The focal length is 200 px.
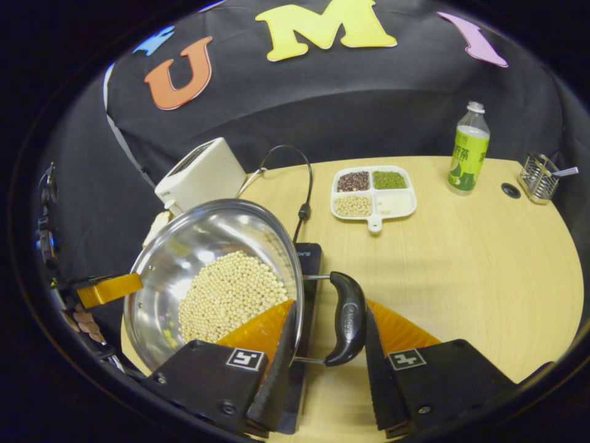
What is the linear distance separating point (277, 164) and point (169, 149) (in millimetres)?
485

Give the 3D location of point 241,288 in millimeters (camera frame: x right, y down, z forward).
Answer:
(-67, 91, 225)

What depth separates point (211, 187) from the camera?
42.8 centimetres

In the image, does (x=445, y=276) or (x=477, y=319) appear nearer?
(x=477, y=319)

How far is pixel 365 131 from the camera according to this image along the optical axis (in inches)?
20.50

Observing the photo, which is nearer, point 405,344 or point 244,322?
point 405,344

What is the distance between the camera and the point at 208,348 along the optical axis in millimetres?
68

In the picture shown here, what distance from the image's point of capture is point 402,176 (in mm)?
375

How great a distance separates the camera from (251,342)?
0.085 metres

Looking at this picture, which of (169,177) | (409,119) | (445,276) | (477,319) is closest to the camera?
(477,319)

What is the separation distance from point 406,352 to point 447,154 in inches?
28.30

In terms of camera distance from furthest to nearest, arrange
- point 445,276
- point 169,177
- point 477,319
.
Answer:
point 169,177 → point 445,276 → point 477,319

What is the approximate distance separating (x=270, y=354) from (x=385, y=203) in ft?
1.102

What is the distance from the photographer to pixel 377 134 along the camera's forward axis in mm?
517

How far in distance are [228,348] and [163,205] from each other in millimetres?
1065

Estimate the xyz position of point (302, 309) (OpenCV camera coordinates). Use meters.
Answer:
(0.003, 0.068, 0.124)

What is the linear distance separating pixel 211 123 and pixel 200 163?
30.6 cm

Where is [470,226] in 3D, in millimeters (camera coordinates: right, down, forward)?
(304, 8, 247)

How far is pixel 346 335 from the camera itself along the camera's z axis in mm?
97

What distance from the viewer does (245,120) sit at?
555mm

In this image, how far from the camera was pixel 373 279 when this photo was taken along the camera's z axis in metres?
0.258

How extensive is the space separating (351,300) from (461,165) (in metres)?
0.353
